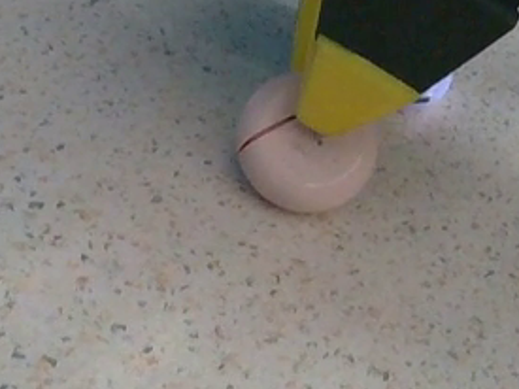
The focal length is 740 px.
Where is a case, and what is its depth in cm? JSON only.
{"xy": [306, 157], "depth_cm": 24.9}
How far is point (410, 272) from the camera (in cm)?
25.3
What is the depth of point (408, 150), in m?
0.30
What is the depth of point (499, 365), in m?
0.23
